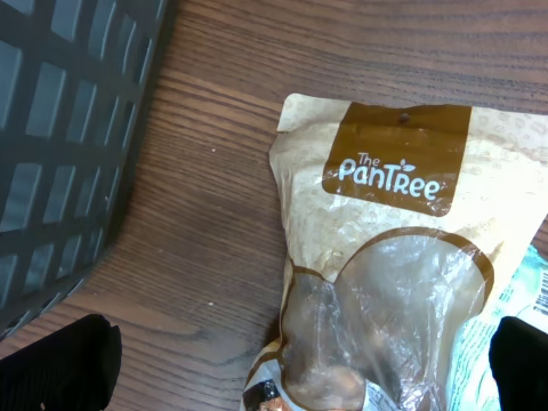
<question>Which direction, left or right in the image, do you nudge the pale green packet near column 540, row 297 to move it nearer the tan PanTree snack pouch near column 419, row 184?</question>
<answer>Left.</answer>
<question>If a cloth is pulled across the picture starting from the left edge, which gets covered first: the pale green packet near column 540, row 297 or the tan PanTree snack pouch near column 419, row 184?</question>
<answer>The tan PanTree snack pouch.</answer>
